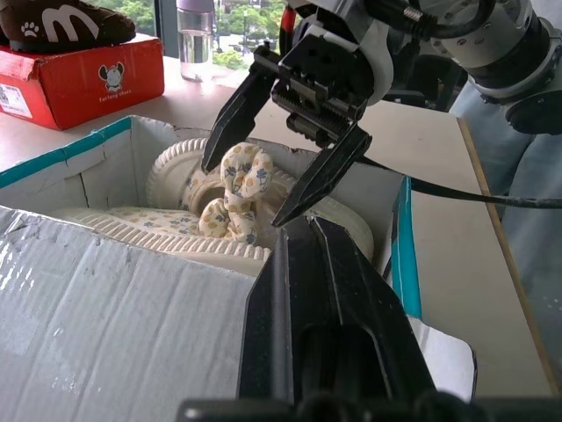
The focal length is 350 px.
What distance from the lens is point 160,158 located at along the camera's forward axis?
0.803 feet

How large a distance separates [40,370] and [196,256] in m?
0.071

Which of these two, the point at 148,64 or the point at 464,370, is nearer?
the point at 464,370

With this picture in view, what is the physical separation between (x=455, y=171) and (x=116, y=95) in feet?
1.546

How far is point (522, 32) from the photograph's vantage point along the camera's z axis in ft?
0.792

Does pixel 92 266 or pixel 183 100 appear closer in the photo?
pixel 92 266

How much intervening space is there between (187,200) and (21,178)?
91mm

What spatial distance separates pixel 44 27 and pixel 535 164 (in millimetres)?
844

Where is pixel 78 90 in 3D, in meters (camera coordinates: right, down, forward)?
(-0.251, -0.154, 0.430)

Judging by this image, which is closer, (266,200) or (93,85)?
(266,200)

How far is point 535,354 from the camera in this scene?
23.2 centimetres

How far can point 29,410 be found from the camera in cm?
12.8

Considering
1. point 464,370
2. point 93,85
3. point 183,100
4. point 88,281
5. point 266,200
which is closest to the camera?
point 464,370

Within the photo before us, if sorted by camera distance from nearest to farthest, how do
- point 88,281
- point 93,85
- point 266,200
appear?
point 88,281 → point 266,200 → point 93,85

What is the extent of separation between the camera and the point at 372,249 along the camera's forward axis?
23.5cm

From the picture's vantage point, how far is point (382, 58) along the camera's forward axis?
0.186 m

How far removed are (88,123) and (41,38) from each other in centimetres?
10.3

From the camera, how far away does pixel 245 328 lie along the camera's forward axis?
0.063 m

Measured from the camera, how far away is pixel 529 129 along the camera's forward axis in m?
0.306

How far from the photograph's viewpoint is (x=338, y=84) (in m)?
0.190

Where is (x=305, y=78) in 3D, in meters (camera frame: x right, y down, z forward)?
(0.014, -0.074, 0.191)

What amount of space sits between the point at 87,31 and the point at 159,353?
454 mm

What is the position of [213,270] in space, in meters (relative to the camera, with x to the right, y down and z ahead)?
(-0.025, 0.022, 0.131)
